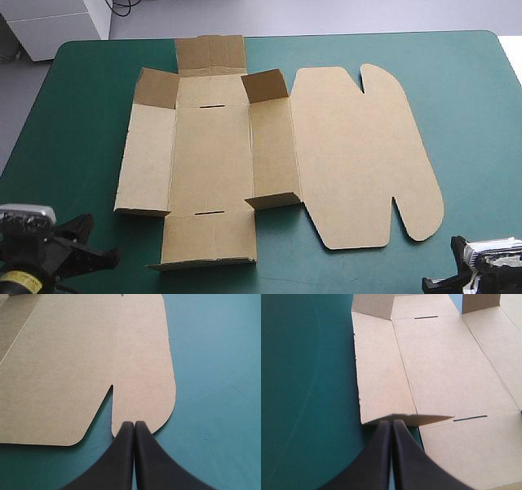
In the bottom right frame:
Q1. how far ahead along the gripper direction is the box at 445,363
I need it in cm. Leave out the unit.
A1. 29.5

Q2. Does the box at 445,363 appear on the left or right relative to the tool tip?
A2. right

